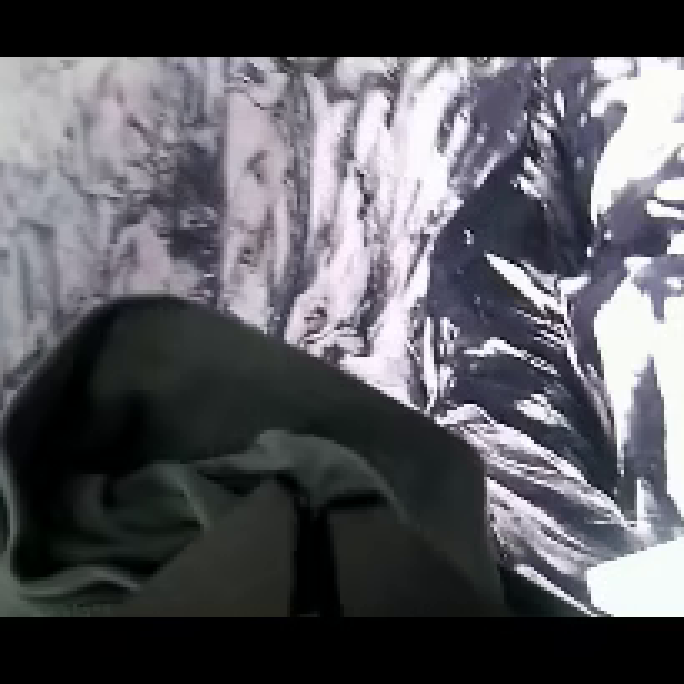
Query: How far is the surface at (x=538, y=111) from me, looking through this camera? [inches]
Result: Around 10.7 inches.
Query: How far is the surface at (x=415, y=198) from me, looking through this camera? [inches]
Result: Around 12.0 inches.
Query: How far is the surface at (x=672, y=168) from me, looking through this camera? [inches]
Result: Around 9.6 inches.
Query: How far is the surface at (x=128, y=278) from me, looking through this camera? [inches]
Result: Around 16.9 inches.
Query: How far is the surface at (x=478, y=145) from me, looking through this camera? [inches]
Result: Around 11.3 inches.
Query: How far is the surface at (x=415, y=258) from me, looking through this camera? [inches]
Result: Around 12.0 inches.
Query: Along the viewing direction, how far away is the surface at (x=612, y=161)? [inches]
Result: Around 10.1 inches.
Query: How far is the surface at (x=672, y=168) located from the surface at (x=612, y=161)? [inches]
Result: Around 0.7 inches.
